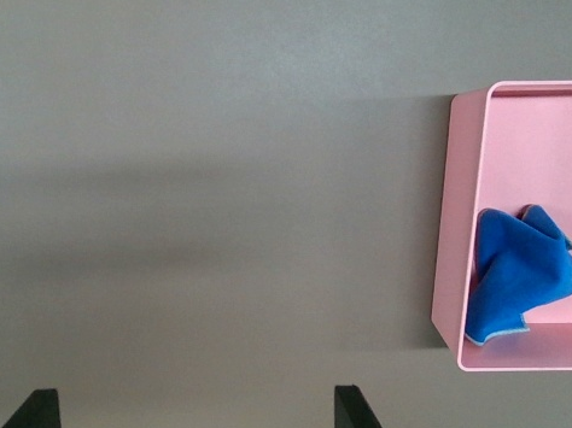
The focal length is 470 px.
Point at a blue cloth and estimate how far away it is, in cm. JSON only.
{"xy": [529, 270], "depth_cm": 54.8}
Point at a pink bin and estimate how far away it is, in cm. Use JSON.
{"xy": [531, 142], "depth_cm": 56.9}
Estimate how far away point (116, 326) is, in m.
0.640
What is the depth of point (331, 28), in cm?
54.1
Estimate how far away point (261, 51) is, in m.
0.548
